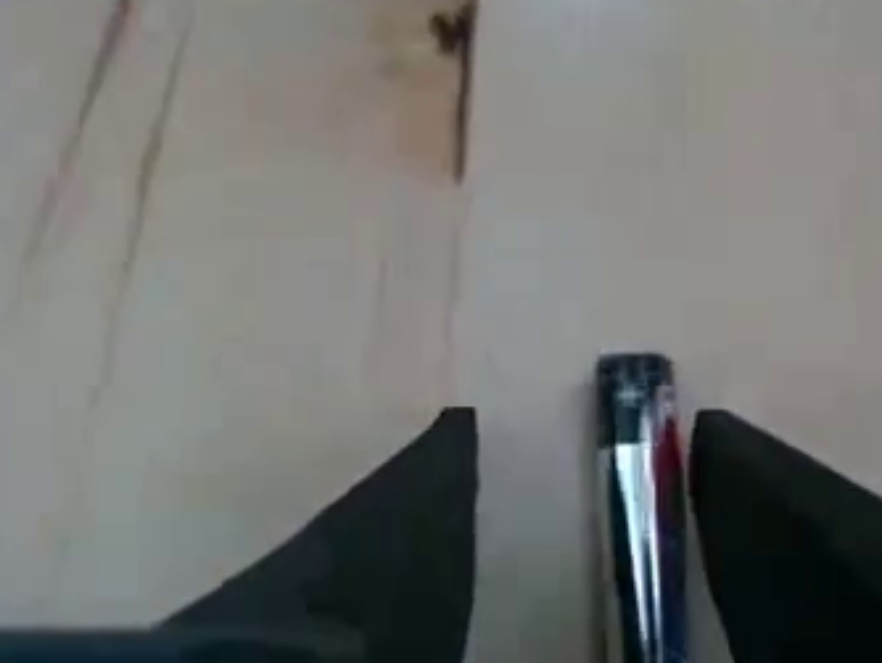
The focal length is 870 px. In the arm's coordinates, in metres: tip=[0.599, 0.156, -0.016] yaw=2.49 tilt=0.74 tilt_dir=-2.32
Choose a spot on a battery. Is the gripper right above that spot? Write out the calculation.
Battery: pixel (643, 529)
Spot straight below the gripper: (598, 460)
Offset right in the picture ~ 0.001 m
Offset up in the picture ~ -0.010 m
Picture right, in the arm's axes = (cos(yaw), sin(yaw)) = (cos(2.49), sin(2.49)) = (-0.795, 0.606)
Picture up, in the arm's axes = (-sin(yaw), cos(yaw)) = (-0.606, -0.795)
Move = offset right * picture right + offset up * picture up = 0.001 * (-0.795, 0.606) + (-0.010) * (-0.606, -0.795) = (0.005, 0.009) m
Target = tip + move = (0.599, 0.156) + (0.005, 0.009) = (0.604, 0.165) m
Length of the move = sqrt(0.005**2 + 0.009**2) = 0.010 m
Lined up (within 0.02 m)? 0.010 < 0.02, so yes
